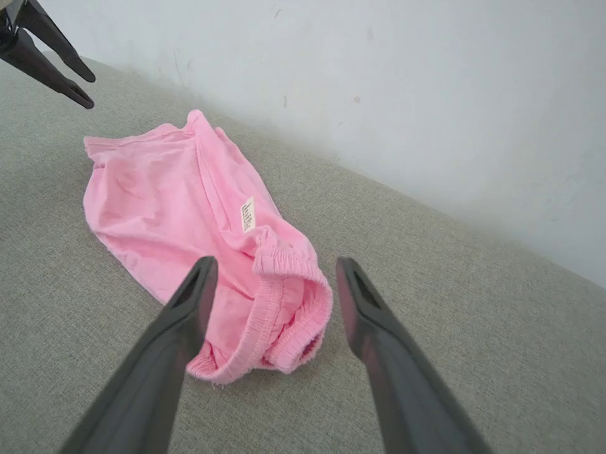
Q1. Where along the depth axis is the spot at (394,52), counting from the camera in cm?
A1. Approx. 41.2 cm

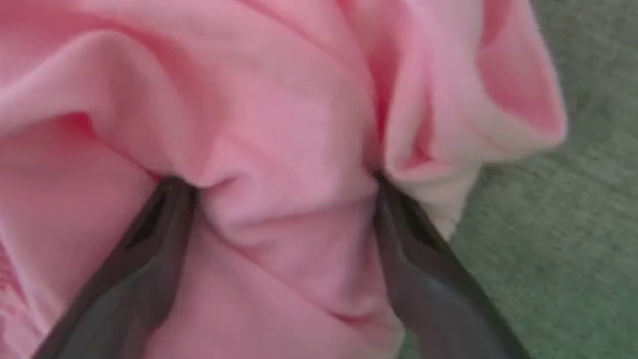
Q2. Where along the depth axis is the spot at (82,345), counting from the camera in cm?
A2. Approx. 6.2 cm

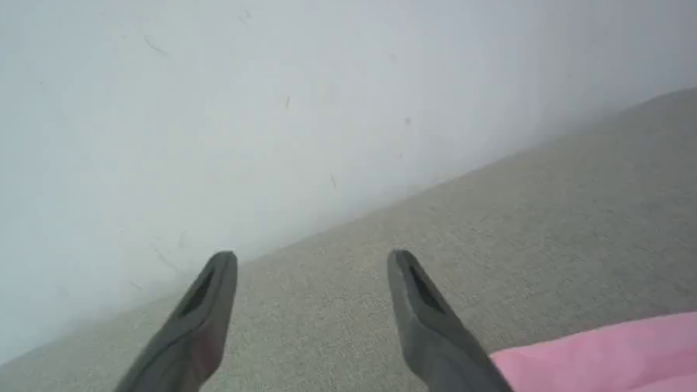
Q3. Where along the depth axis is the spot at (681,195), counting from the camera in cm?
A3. Approx. 33.0 cm

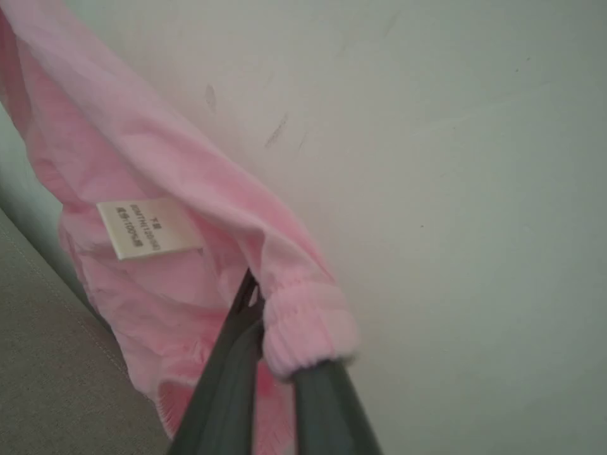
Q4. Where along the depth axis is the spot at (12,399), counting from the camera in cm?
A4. Approx. 23.6 cm

